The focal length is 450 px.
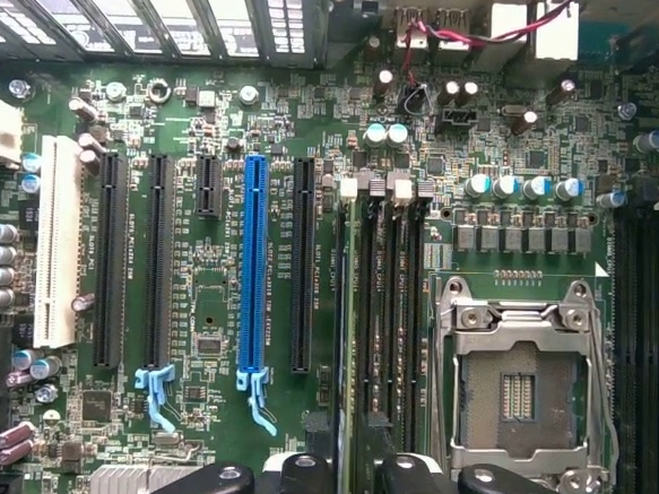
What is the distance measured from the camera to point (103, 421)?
187 millimetres

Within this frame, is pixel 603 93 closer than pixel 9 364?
No

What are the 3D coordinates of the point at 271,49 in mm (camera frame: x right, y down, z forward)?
(-24, -81, 185)

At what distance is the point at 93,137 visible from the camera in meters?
0.191

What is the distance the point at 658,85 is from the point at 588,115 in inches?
1.44

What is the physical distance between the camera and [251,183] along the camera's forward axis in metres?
0.185

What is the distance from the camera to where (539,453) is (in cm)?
18.9

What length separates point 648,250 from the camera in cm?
19.8

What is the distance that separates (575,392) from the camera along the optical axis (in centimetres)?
19.3

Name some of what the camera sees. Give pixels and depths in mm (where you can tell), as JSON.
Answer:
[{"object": "ram", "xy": [347, 325]}, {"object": "empty processor socket", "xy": [523, 380], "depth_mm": 193}]

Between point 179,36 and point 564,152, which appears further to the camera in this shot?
point 564,152

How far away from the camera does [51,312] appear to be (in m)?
0.175

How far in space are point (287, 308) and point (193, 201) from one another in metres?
0.062

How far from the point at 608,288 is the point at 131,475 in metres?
0.222

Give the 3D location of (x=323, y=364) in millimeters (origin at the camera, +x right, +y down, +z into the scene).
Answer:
(-2, 51, 192)

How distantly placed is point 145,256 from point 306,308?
7.4 centimetres

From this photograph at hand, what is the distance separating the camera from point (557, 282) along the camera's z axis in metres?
0.199
